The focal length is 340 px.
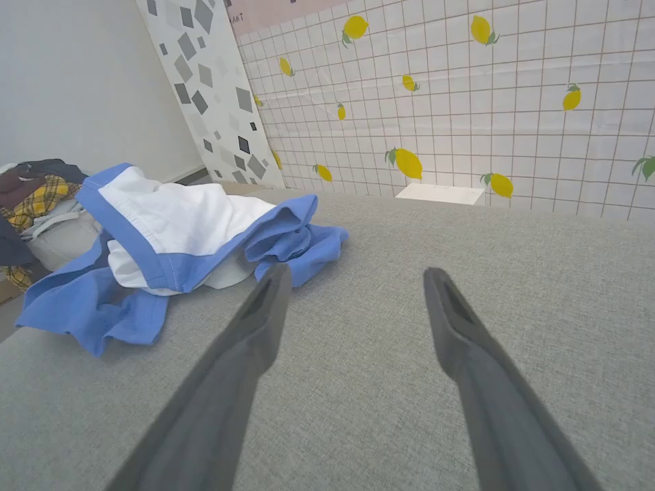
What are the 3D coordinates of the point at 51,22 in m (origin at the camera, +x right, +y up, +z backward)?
(-1.232, 0.998, -1.488)

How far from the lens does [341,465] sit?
0.173 metres

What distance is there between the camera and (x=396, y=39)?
2.634ft

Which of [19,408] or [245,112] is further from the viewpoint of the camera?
[245,112]

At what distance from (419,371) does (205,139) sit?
5.301 feet

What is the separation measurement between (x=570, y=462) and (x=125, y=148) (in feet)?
7.137

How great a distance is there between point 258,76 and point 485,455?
4.204ft

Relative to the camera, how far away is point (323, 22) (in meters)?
0.898

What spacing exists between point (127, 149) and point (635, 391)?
2165mm

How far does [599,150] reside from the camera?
659mm

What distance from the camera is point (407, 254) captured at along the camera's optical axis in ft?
1.028

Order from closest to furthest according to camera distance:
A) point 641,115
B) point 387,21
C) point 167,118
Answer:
point 641,115, point 387,21, point 167,118

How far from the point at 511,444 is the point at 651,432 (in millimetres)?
159

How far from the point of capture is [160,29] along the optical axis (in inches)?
52.27

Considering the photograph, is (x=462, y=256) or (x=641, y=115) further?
(x=641, y=115)

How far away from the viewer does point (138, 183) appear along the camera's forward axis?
0.350 meters

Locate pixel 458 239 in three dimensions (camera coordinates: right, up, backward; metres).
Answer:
(0.126, 0.006, -0.318)

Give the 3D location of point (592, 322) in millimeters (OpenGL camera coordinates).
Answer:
(169, -49, -203)

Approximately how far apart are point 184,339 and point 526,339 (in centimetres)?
26.1

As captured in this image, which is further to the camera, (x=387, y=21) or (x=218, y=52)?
(x=218, y=52)

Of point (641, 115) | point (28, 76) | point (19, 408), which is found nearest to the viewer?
point (19, 408)

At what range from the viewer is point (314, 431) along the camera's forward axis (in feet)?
0.628

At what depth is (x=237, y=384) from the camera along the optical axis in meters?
0.070
